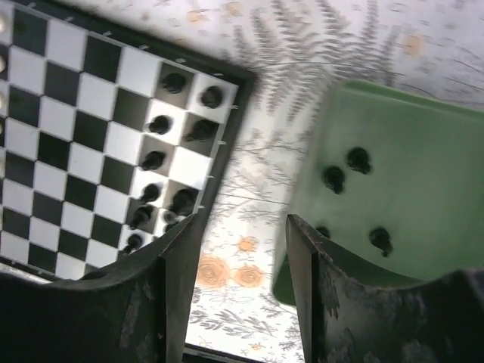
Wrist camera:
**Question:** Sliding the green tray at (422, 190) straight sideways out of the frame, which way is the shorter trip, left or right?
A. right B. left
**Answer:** A. right

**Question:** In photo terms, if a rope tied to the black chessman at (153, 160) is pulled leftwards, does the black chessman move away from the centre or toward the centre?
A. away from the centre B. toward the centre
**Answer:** A. away from the centre

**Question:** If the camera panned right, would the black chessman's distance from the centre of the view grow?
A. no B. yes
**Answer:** B. yes

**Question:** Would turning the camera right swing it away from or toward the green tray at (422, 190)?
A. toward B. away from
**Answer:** A. toward

